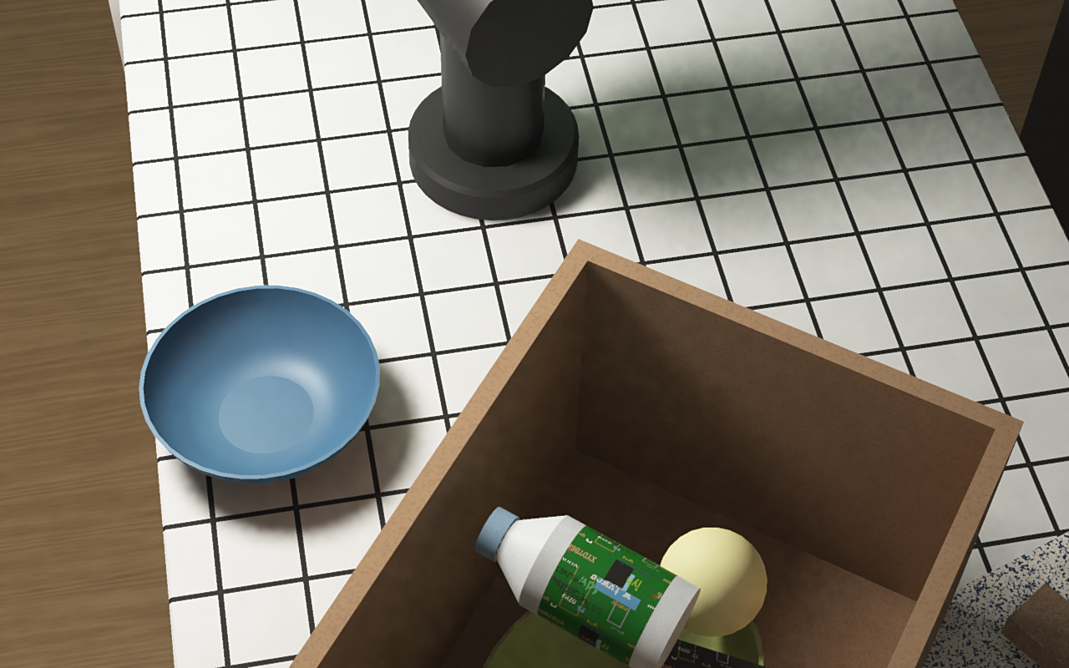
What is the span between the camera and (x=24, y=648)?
219.6cm

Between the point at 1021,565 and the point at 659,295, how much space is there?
1.151ft

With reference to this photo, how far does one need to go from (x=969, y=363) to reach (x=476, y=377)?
14.83 inches

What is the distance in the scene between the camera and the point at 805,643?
1.255m

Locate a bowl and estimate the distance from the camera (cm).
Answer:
(260, 383), 138.1 cm

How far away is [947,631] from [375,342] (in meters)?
0.474

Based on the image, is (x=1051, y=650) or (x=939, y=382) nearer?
(x=1051, y=650)

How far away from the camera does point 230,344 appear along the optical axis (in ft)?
4.549

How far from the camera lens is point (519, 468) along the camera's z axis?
1224mm

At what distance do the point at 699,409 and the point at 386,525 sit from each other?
27.3 cm

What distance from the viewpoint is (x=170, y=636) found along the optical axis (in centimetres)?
220.9

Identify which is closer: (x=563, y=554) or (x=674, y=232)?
(x=563, y=554)

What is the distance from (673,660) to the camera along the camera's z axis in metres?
1.090

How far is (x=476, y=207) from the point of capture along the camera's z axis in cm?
147.2

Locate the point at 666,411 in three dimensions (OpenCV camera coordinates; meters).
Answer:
(0.090, 0.053, 1.255)

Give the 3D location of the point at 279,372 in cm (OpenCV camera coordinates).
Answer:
(-19.2, 2.9, 138.6)

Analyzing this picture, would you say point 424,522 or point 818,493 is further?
point 818,493

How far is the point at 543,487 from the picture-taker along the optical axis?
130.3 cm
